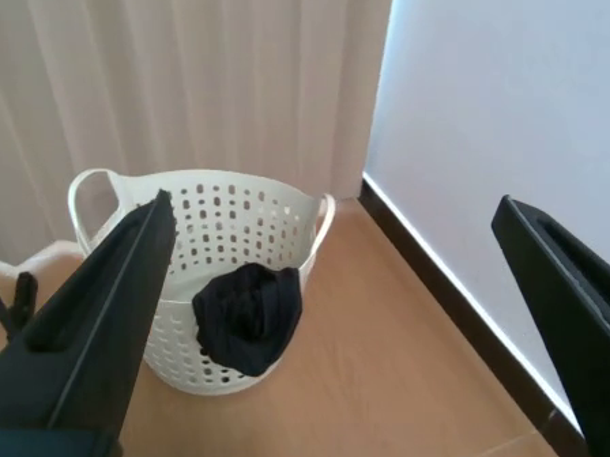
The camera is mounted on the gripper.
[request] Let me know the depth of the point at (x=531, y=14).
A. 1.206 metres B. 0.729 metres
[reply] B. 0.729 metres
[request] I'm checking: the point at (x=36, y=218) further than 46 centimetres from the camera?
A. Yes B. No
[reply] A. Yes
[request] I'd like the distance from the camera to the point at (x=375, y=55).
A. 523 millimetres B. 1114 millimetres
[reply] B. 1114 millimetres
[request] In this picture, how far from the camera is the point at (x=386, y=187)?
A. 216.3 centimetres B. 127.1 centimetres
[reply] B. 127.1 centimetres
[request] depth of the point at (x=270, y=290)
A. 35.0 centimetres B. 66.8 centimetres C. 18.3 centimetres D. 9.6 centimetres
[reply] B. 66.8 centimetres
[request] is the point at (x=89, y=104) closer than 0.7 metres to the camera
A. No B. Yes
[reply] A. No
